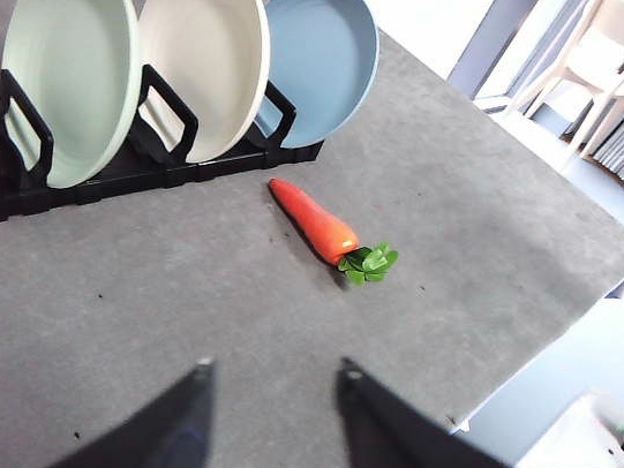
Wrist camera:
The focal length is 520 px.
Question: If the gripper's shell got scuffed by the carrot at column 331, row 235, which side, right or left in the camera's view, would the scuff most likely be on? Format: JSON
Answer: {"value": "right"}

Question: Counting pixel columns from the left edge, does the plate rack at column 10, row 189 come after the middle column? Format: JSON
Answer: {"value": "no"}

